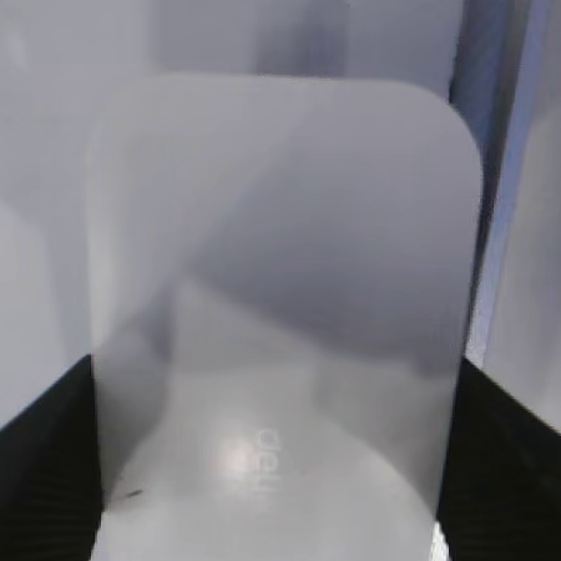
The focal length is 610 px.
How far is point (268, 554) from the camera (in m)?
0.110
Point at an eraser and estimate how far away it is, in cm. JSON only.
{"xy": [283, 233], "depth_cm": 9.5}
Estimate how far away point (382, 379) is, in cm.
10.0
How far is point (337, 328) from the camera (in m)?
0.098
